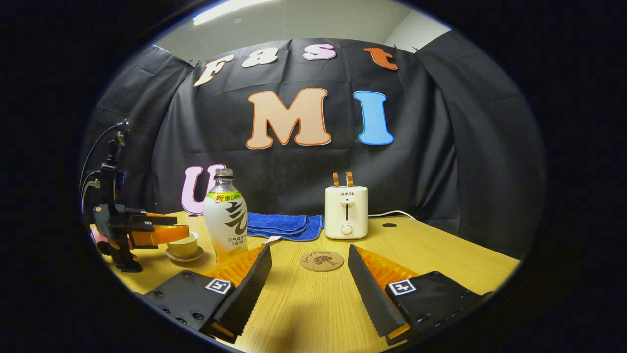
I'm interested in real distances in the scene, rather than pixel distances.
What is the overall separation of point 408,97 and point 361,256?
2.975 ft

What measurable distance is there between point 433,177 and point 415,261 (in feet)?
1.82

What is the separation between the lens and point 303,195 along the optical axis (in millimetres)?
740

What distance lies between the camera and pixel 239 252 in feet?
0.64

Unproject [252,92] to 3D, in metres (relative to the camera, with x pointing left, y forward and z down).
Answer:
(0.331, 0.668, -0.533)

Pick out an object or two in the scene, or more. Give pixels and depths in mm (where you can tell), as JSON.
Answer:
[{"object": "bottle", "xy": [226, 218], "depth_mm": 182}, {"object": "white toaster", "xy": [346, 212], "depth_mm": 446}, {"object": "teacup", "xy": [182, 246]}, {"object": "round cork coaster", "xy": [322, 260], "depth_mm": 314}, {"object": "wooden table", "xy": [441, 265]}]

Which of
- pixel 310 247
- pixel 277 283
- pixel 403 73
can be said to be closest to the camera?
pixel 277 283

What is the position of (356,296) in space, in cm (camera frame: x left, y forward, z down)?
(-6.7, 17.9, 20.9)

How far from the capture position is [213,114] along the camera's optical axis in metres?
0.71

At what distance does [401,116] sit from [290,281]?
33.79 inches

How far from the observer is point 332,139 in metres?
0.69

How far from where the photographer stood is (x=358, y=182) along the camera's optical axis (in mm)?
697

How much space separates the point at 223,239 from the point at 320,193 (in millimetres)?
569

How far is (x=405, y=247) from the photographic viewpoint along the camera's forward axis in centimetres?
33.8

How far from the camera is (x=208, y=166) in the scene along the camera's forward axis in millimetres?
774

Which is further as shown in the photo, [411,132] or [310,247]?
[411,132]

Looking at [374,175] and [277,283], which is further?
[374,175]

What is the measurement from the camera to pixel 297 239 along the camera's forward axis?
0.46m
